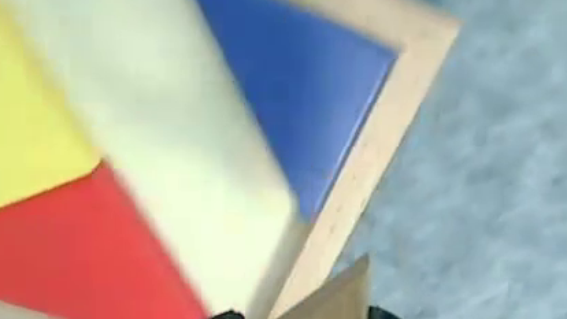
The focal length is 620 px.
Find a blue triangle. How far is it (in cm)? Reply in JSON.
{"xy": [308, 74], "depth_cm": 13.2}
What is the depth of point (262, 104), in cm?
13.6
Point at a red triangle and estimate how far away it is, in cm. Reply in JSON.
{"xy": [71, 252], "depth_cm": 15.5}
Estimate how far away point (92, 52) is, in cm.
13.6
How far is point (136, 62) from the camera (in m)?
0.137
